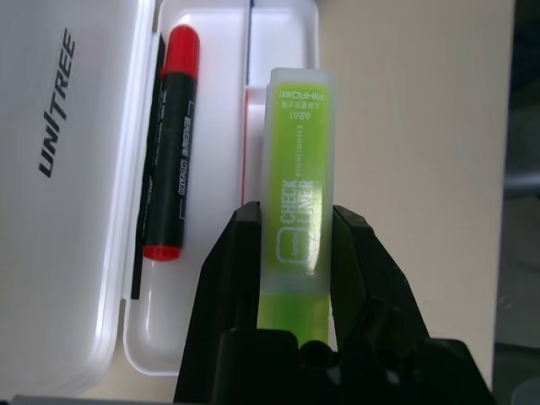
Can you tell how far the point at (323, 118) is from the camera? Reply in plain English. About 11.1 centimetres from the camera.
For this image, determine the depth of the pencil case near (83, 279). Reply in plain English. Approximately 12.8 centimetres.
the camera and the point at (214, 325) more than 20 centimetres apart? no
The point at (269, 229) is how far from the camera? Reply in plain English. I'd say 10.5 centimetres.
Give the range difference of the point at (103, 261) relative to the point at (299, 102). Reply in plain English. The gap is 3.0 centimetres.
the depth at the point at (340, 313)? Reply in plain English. Estimated at 9.5 centimetres.
